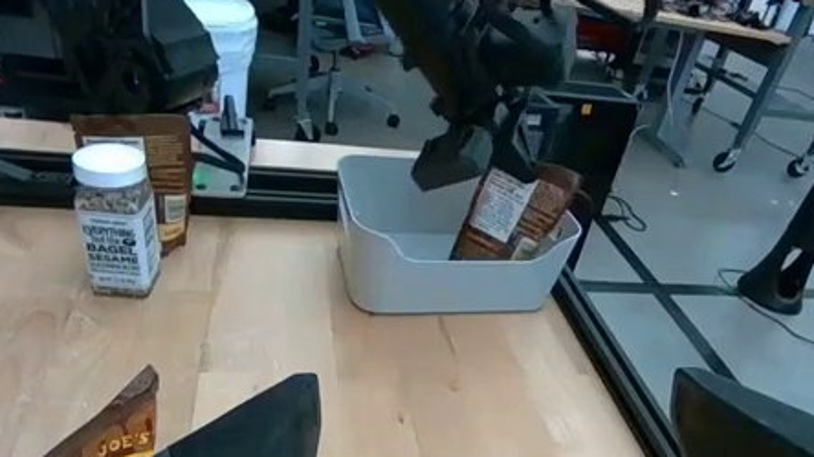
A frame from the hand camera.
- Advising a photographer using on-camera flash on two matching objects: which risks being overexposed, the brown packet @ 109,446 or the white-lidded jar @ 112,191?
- the brown packet
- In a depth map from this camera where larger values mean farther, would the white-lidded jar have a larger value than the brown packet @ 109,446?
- yes
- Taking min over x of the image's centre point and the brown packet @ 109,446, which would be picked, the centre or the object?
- the object
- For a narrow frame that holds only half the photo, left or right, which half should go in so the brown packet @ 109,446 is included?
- left
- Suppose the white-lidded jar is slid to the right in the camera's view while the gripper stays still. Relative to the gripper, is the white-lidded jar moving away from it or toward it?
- toward it
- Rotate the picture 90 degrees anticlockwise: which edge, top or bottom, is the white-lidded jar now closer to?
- bottom
